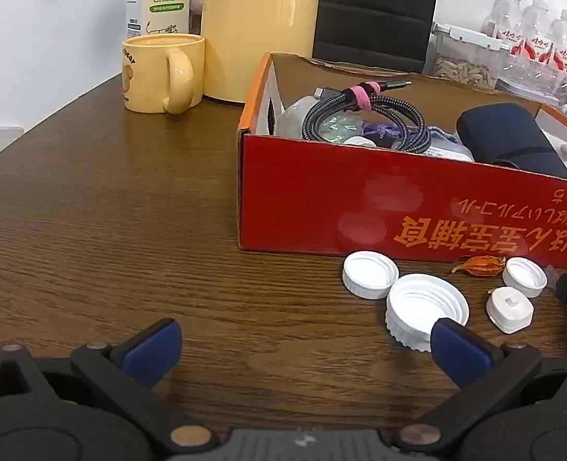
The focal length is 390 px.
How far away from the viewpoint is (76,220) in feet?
0.764

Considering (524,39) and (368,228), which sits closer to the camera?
(368,228)

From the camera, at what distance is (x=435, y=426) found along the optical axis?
61 mm

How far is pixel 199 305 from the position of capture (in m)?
0.186

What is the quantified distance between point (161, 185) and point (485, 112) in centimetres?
26.6

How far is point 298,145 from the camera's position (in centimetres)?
17.9

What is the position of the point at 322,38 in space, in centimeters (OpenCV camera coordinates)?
(5.3, -27.8, 51.7)

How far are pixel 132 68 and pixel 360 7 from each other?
12.82 inches

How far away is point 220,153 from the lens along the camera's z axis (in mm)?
324

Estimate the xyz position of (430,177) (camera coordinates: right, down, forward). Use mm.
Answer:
(74, -27, 186)

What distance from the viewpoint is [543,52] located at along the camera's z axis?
1.709 ft

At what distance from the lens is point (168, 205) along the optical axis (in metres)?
0.256

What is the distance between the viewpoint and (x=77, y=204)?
0.248m

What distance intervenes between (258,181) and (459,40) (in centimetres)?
44.7

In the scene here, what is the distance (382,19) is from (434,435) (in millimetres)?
557

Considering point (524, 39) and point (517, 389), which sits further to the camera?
point (524, 39)

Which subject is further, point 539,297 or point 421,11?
point 421,11
